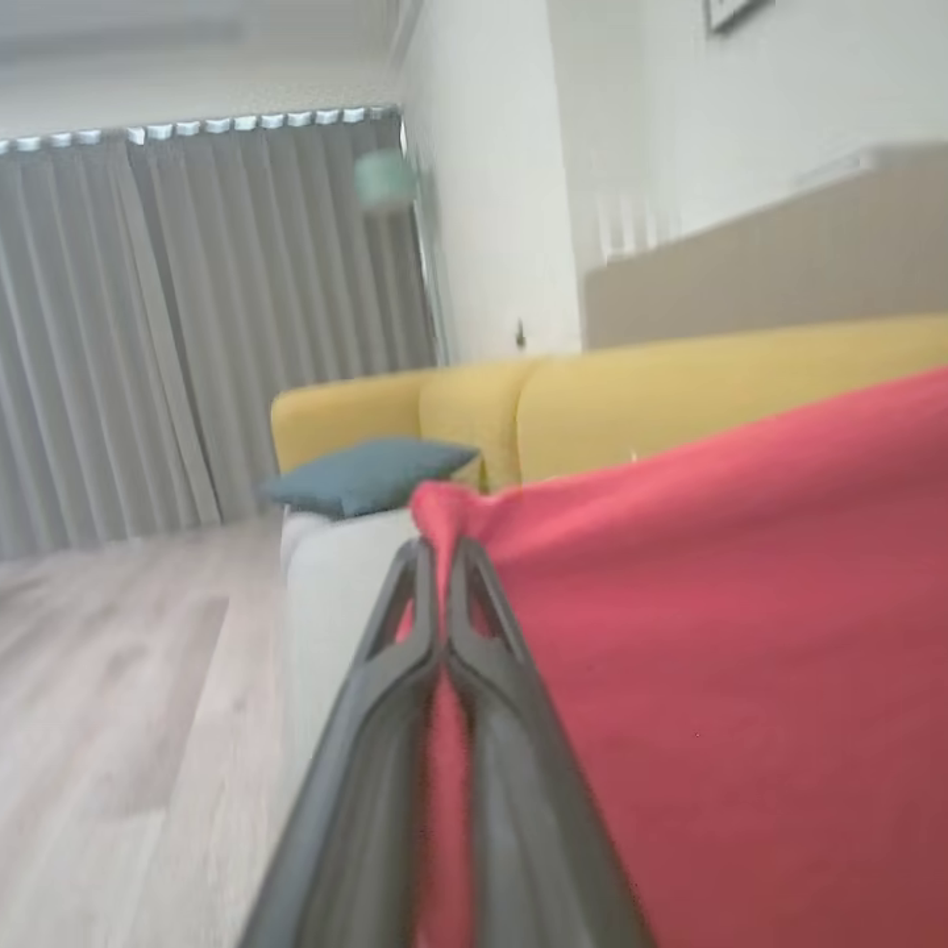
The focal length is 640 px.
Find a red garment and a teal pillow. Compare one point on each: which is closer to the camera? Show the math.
Red garment: at (848, 658), depth ≈ 11.2 cm
Teal pillow: at (366, 475), depth ≈ 170.5 cm
Compare the depths: 11.2 < 170.5
Answer: red garment
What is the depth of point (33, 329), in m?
3.310
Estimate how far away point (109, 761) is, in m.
1.335
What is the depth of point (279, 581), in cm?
240.1
